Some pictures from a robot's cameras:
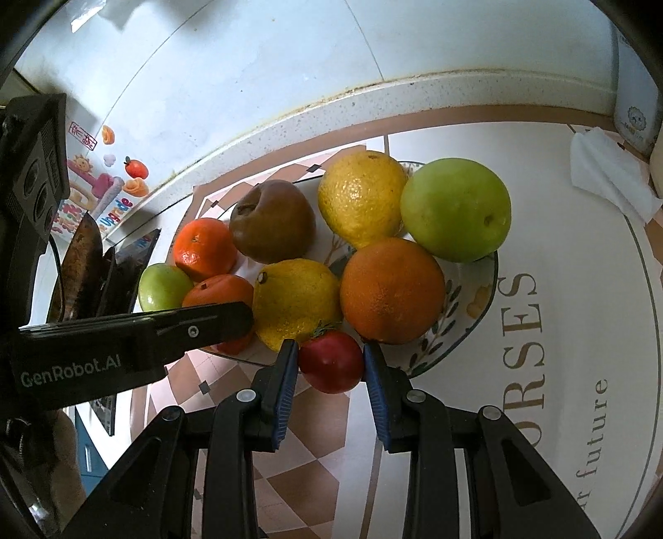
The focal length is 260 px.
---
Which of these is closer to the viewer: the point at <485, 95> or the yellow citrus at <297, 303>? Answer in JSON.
{"estimate": "yellow citrus at <297, 303>"}
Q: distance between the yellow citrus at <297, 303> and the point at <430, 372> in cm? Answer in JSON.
{"estimate_cm": 8.9}
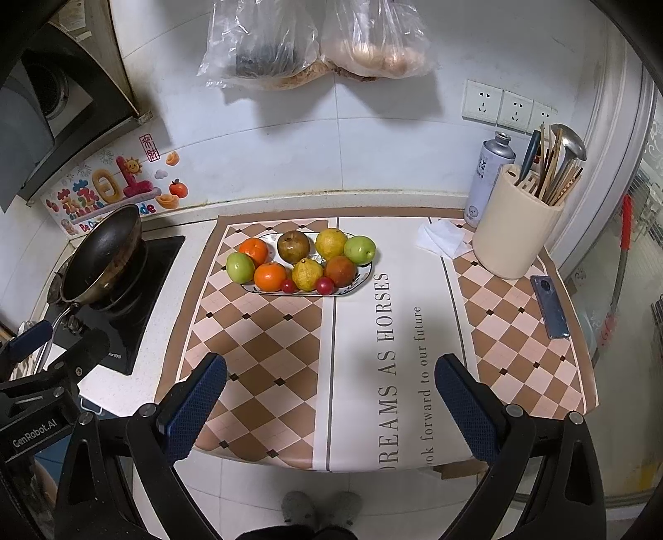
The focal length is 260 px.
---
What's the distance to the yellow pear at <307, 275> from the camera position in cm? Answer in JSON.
{"estimate_cm": 44.2}
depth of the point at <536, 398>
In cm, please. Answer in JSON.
{"estimate_cm": 30.9}
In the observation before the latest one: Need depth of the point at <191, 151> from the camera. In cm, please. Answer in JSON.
{"estimate_cm": 32.7}
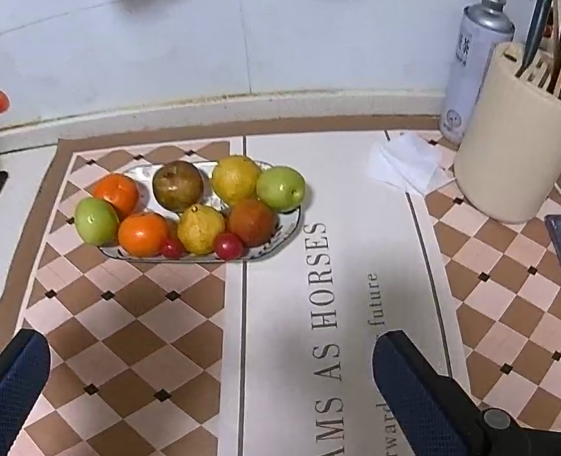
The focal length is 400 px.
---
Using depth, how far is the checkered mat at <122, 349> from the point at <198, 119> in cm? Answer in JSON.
{"estimate_cm": 38.1}
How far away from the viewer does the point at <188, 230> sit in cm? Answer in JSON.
{"estimate_cm": 43.7}
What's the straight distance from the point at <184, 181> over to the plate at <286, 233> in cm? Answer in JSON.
{"estimate_cm": 13.9}
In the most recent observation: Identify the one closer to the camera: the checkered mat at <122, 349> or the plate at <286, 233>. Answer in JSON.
{"estimate": "checkered mat"}
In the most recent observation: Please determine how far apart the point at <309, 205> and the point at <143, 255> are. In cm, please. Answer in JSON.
{"estimate_cm": 22.2}
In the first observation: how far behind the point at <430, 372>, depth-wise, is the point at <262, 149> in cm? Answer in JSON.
{"estimate_cm": 17.6}
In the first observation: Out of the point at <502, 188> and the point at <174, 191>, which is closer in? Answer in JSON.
{"estimate": "point at <502, 188>"}
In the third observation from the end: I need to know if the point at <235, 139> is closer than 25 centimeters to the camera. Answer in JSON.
{"estimate": false}
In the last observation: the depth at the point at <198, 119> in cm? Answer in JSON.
{"estimate_cm": 61.8}
